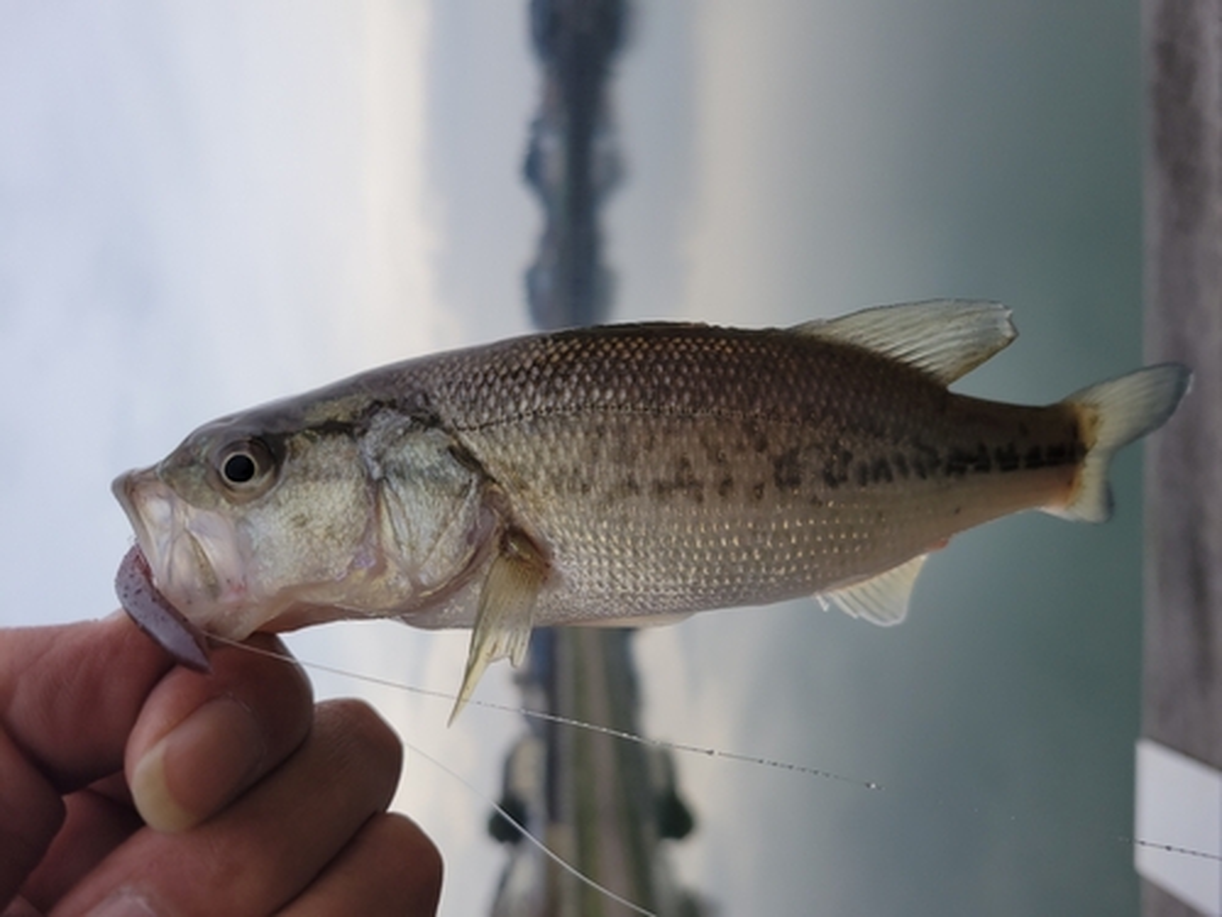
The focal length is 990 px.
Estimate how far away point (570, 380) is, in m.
0.21
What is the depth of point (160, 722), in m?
0.19
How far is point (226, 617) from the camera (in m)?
0.19
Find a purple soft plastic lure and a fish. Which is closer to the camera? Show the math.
Purple soft plastic lure: at (160, 615), depth ≈ 17.8 cm
Fish: at (619, 478), depth ≈ 20.3 cm
Depths: 17.8 < 20.3
Closer: purple soft plastic lure
